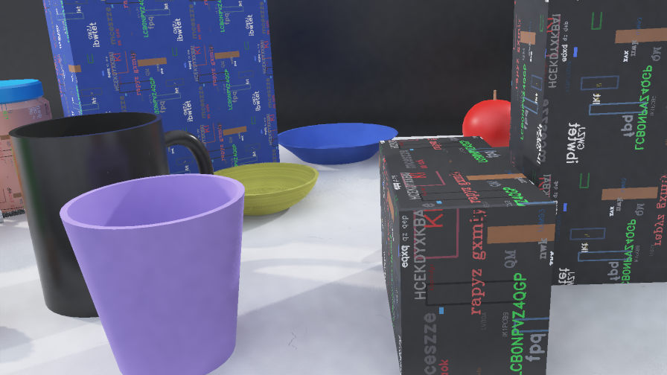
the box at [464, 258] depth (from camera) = 24cm.
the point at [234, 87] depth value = 53cm.
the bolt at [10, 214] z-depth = 50cm.
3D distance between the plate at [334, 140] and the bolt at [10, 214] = 36cm.
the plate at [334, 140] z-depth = 72cm.
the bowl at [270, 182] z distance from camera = 54cm.
